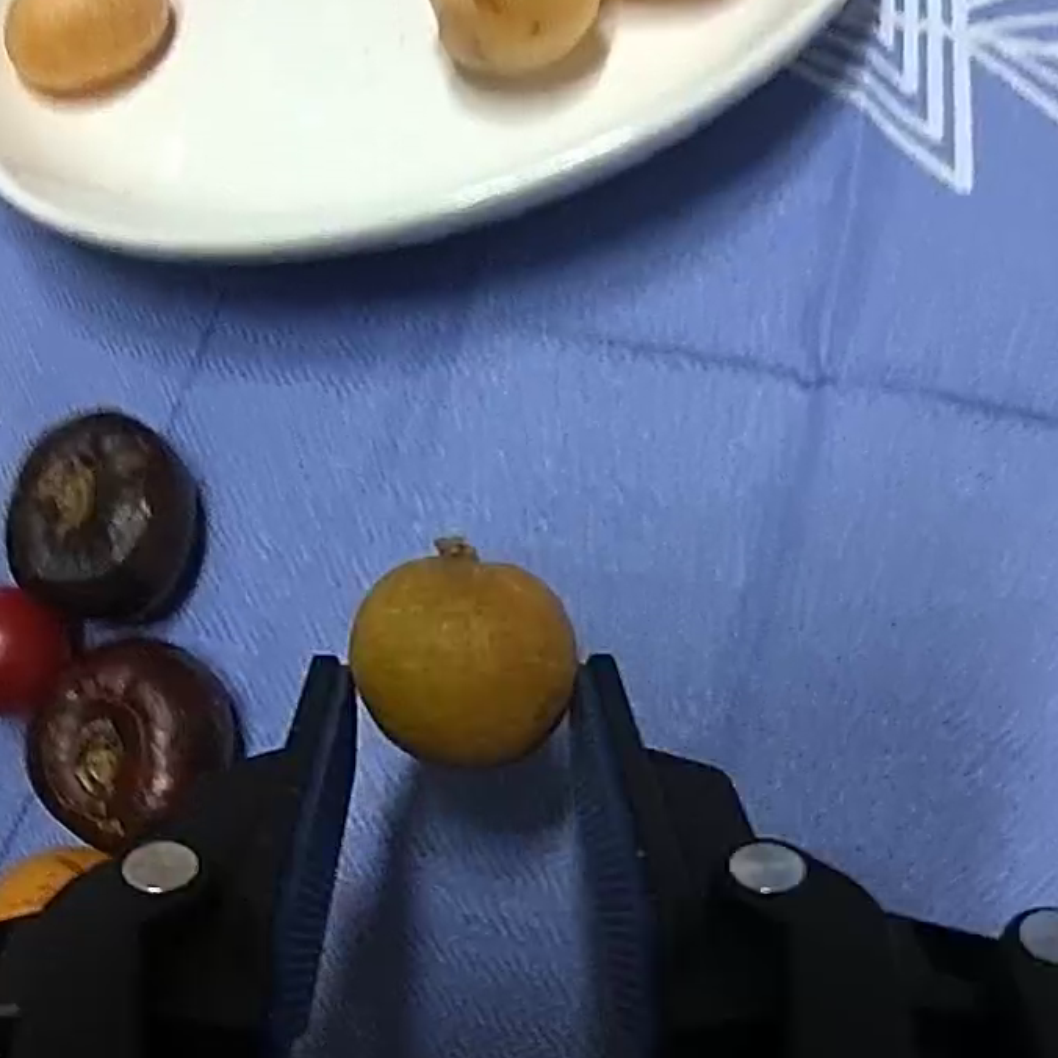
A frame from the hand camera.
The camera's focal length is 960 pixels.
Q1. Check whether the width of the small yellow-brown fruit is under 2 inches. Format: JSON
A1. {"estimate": true}

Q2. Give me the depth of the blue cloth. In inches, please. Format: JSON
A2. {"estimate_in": 6.3}

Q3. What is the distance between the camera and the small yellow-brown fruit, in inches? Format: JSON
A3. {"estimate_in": 4.3}

